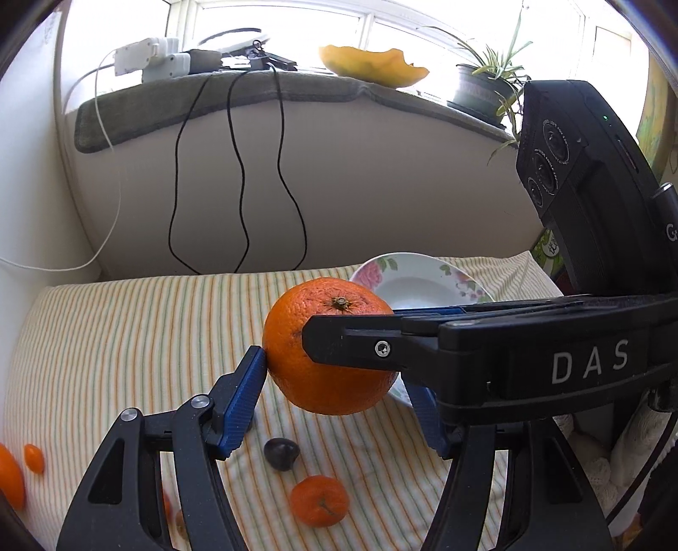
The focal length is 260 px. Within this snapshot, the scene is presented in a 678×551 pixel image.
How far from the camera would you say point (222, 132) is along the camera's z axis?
0.875ft

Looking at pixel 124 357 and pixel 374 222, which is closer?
pixel 124 357

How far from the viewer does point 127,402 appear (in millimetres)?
143

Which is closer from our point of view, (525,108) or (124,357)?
(525,108)

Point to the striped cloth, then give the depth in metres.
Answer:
[127, 339], 0.178 metres

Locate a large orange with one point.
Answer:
(297, 339)

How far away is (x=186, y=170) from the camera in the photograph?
28.4 centimetres

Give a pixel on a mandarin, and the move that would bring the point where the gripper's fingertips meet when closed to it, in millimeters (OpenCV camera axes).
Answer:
(319, 500), offset (-8, 91, -19)

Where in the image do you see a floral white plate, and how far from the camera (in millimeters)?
(407, 284), 269 millimeters

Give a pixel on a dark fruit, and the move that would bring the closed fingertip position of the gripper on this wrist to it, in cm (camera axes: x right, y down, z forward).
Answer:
[281, 454], offset (-3.4, 7.6, 0.8)

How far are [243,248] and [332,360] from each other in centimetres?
36.7

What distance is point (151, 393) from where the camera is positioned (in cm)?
15.6

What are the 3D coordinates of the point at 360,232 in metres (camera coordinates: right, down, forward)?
(0.048, -0.090, 0.467)

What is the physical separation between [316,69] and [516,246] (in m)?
0.718

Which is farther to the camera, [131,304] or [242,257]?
[242,257]

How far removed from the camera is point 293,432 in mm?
165

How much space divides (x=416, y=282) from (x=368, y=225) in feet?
0.706

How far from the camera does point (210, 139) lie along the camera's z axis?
10.56 inches

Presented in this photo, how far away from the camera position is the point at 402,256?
27.4 cm

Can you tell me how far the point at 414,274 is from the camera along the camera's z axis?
0.898 ft

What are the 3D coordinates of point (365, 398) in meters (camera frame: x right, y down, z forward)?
(0.013, 0.049, 0.101)

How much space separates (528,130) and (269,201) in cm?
34.7
